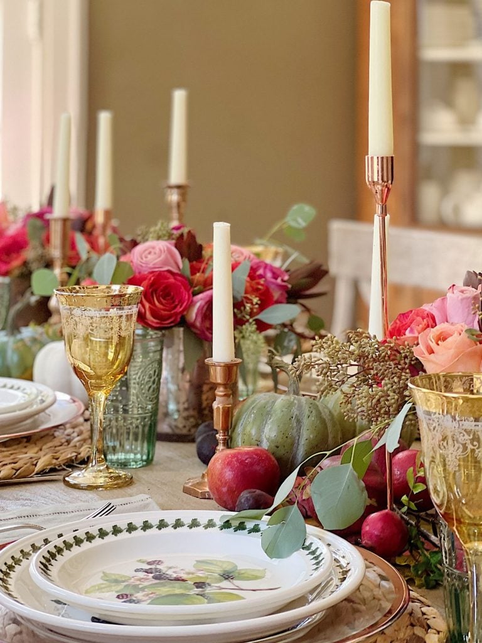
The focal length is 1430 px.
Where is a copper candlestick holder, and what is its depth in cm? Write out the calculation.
Location: (380, 199)
Opposite edges: (378, 156), (391, 508)
Size in the image = sqrt((391 - 378)**2 + (508 - 156)**2) = 352 px
True size ~ 30.6 cm
Depth = focal length * true size / size in the image = 1430 * 30.6 / 352 = 124.3 cm
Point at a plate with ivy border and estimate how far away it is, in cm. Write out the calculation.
Location: (177, 570)
Opposite edges: (30, 570), (328, 572)
Size in the image = sqrt((328 - 30)**2 + (572 - 570)**2) = 298 px
True size ~ 23.0 cm
Depth = focal length * true size / size in the image = 1430 * 23.0 / 298 = 110.4 cm
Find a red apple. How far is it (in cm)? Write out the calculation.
Location: (241, 474)
Opposite edges: (208, 484), (277, 463)
Size in the image = sqrt((277 - 208)**2 + (484 - 463)**2) = 72 px
True size ~ 6.5 cm
Depth = focal length * true size / size in the image = 1430 * 6.5 / 72 = 129.1 cm
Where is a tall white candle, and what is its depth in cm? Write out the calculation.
Location: (221, 295)
Opposite edges: (220, 221), (223, 360)
Size in the image = sqrt((223 - 220)**2 + (360 - 221)**2) = 139 px
True size ~ 13.1 cm
Depth = focal length * true size / size in the image = 1430 * 13.1 / 139 = 134.8 cm
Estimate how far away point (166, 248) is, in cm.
160.3
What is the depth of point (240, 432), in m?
1.393
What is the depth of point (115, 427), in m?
1.494
